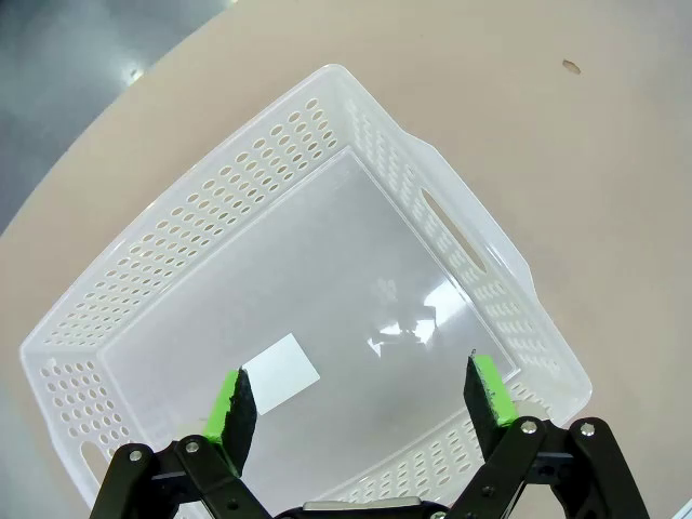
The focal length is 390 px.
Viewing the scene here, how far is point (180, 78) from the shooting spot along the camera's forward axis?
0.945 feet

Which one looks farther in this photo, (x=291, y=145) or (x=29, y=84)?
(x=29, y=84)

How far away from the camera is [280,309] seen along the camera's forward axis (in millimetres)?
255

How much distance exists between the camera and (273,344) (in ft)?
0.829

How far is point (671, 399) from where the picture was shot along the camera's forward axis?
204 mm

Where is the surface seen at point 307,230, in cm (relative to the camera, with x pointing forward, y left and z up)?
(25.8, 2.5, 2.2)

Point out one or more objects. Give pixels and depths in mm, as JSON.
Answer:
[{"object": "basket", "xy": [216, 205], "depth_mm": 236}]

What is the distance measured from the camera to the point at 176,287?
0.881ft

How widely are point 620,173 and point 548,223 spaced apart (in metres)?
0.075

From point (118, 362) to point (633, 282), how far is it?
390 mm

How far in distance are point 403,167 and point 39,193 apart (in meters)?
0.353

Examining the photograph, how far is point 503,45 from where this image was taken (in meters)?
0.251

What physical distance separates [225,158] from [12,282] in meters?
0.304

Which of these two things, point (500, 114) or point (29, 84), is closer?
point (500, 114)

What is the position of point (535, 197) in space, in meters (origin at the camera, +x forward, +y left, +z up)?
(0.236, -0.126, 0.044)

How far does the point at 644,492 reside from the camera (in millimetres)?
198

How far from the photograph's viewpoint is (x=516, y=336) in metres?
0.211

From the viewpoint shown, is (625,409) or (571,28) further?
(571,28)
